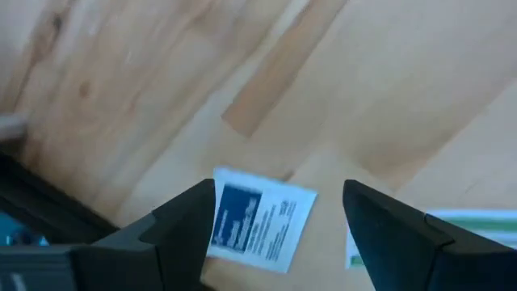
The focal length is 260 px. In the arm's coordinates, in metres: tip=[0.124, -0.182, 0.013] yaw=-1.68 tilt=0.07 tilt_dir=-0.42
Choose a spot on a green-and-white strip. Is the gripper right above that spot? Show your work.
Green-and-white strip: at (477, 218)
Spot straight below the gripper: (280, 177)
Gap right in the picture ≈ 0.098 m
Gap up in the picture ≈ -0.021 m
Picture right, in the arm's axes = (cos(yaw), sin(yaw)) = (cos(-1.68), sin(-1.68)) = (-0.109, -0.994)
Picture up, in the arm's axes = (-sin(yaw), cos(yaw)) = (0.994, -0.109)
Move = gap right · picture right + gap up · picture up = 0.098 · (-0.109, -0.994) + (-0.021) · (0.994, -0.109) = (-0.032, -0.095) m
New position = tip + move = (0.124, -0.182) + (-0.032, -0.095) = (0.092, -0.277) m
Length of the move = √((-0.032)² + (-0.095)²) = 0.100 m
Lined up (within 0.02 m)? 0.100 ≥ 0.02, so no
